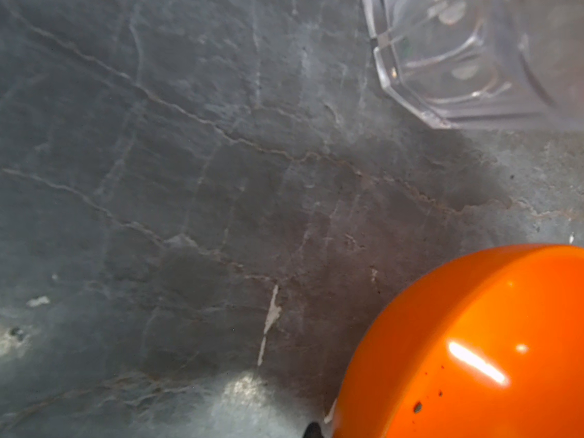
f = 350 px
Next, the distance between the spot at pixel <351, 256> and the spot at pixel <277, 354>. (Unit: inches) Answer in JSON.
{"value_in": 1.6}
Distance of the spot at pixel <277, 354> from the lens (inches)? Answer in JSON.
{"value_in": 4.6}
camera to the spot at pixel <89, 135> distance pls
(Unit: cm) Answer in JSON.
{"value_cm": 9.5}
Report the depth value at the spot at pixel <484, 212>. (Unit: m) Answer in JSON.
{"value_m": 0.140}
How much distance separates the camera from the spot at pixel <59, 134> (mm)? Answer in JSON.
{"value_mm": 93}
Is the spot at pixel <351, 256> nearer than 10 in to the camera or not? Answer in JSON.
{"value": true}
